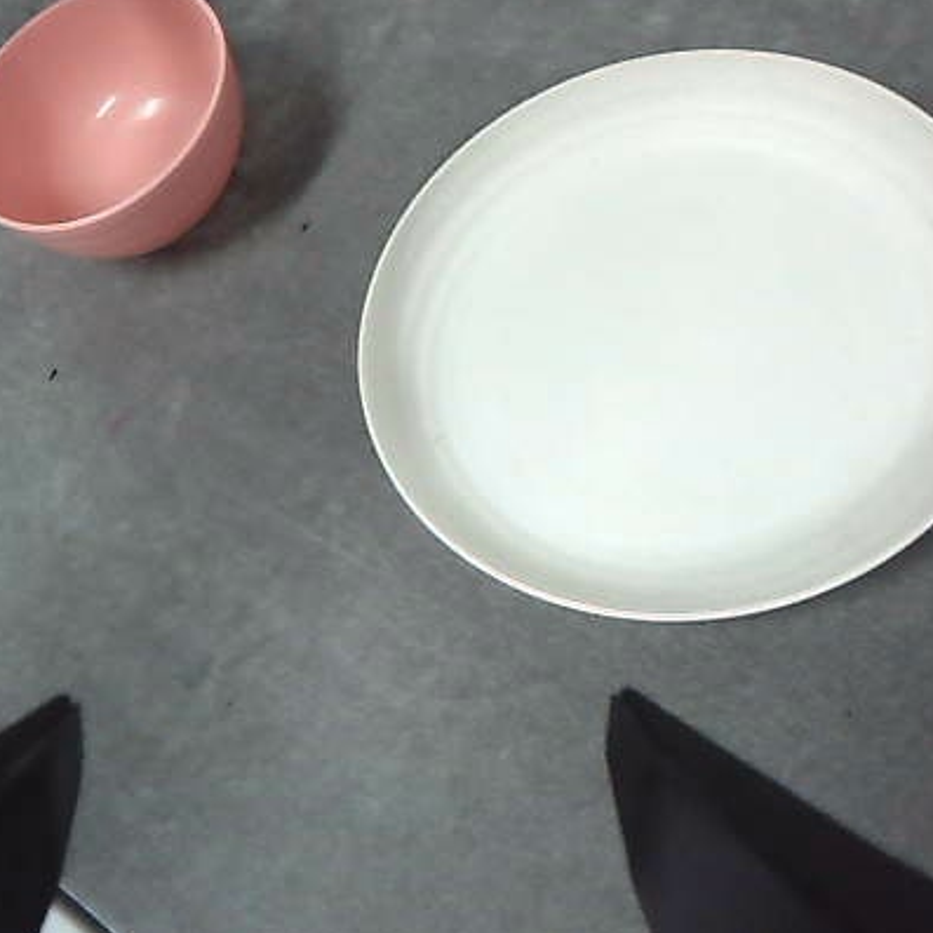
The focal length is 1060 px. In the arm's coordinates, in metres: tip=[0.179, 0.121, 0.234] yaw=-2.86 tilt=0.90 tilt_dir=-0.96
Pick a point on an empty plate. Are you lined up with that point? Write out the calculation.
Empty plate: pixel (699, 330)
Going straight down, the gripper lands at: (619, 896)
Error right in the picture ≈ 0.046 m
Error up in the picture ≈ 0.174 m
Picture right, in the arm's axes = (cos(yaw), sin(yaw)) = (cos(-2.86), sin(-2.86)) = (-0.961, -0.278)
Picture up, in the arm's axes = (-sin(yaw), cos(yaw)) = (0.278, -0.961)
Move = error right × picture right + error up × picture up = 0.046 × (-0.961, -0.278) + 0.174 × (0.278, -0.961) = (0.004, -0.180) m
New position = tip + move = (0.179, 0.121) + (0.004, -0.180) = (0.183, -0.059) m
Distance to move = √(0.004² + (-0.180)²) = 0.180 m
Lined up (within 0.02 m)? 0.180 ≥ 0.02, so no
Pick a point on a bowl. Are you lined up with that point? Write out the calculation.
Bowl: pixel (99, 118)
Going straight down, the gripper lands at: (619, 896)
Error right in the picture ≈ -0.186 m
Error up in the picture ≈ 0.324 m
Picture right, in the arm's axes = (cos(yaw), sin(yaw)) = (cos(-2.86), sin(-2.86)) = (-0.961, -0.278)
Picture up, in the arm's axes = (-sin(yaw), cos(yaw)) = (0.278, -0.961)
Move = error right × picture right + error up × picture up = -0.186 × (-0.961, -0.278) + 0.324 × (0.278, -0.961) = (0.269, -0.260) m
New position = tip + move = (0.179, 0.121) + (0.269, -0.260) = (0.448, -0.139) m
Distance to move = √(0.269² + (-0.260)²) = 0.374 m
Lined up (within 0.02 m)? 0.374 ≥ 0.02, so no
